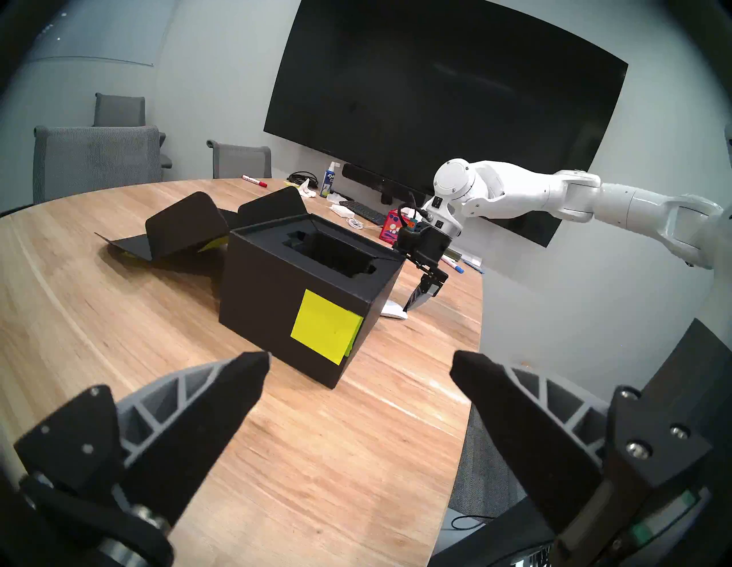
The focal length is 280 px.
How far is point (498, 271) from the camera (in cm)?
146.8
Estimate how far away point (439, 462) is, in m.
0.339
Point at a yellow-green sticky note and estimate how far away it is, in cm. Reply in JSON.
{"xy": [327, 332], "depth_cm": 35.0}
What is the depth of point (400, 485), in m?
0.296
